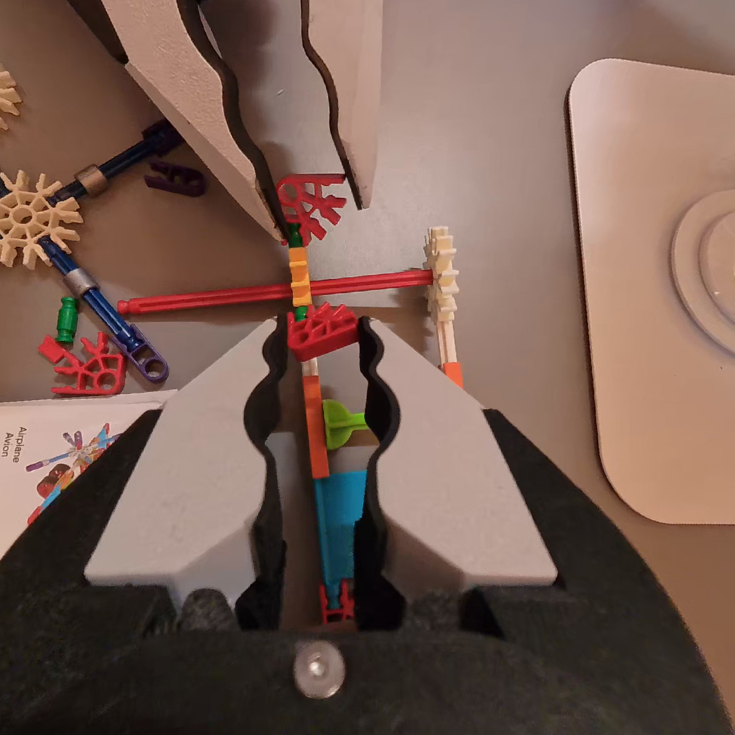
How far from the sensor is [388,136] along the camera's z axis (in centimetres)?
20.6

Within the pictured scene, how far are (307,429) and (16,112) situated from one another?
0.176 meters

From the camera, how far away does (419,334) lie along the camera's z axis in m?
0.193

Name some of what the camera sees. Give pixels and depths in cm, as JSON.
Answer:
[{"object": "blue panel", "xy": [340, 515], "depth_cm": 16.6}]

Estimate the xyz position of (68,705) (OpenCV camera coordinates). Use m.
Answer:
(-0.032, 0.036, 0.043)

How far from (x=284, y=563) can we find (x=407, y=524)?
110mm

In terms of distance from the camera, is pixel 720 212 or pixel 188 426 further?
pixel 720 212

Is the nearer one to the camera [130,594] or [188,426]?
[130,594]

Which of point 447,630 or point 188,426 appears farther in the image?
point 188,426

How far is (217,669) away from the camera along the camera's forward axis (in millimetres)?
48

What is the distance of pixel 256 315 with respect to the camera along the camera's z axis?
17.8 cm

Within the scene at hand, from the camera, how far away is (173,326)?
6.65 inches

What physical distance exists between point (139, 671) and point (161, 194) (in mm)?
179

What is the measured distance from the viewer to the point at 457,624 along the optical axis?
0.059 metres

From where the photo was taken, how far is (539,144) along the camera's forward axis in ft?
0.736

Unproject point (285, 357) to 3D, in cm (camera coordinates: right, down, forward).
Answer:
(-2.4, -0.3, 12.3)

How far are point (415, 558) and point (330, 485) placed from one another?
100 millimetres

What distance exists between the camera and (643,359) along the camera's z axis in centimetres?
21.2
